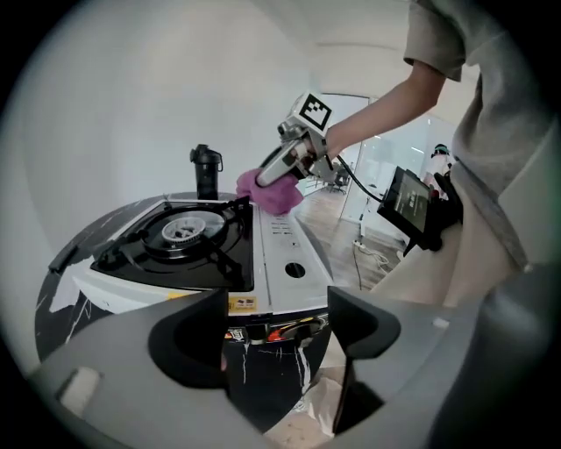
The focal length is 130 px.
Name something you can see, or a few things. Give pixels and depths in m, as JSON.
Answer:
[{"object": "cloth", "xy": [271, 190], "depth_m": 0.232}]

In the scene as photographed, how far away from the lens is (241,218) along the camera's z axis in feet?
0.753

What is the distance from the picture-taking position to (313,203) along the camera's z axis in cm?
302.2

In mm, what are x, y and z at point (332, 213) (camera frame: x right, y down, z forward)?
(1109, -244, 2683)

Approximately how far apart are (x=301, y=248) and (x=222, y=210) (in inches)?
6.31

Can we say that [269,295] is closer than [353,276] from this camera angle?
Yes

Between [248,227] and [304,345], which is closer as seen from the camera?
[304,345]

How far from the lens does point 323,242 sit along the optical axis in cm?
180.6

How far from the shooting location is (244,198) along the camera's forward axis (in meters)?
0.258

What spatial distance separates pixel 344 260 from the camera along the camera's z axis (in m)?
1.523

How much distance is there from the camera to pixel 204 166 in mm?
354

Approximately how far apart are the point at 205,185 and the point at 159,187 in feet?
1.961

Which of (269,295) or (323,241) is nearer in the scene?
(269,295)

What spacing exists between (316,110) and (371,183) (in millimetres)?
2586

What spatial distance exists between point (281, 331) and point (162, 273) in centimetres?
13.2

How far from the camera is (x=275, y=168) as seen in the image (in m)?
0.210

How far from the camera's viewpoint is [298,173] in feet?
0.890

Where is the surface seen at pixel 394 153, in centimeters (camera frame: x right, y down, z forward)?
(202.5, -126.2, 172.5)
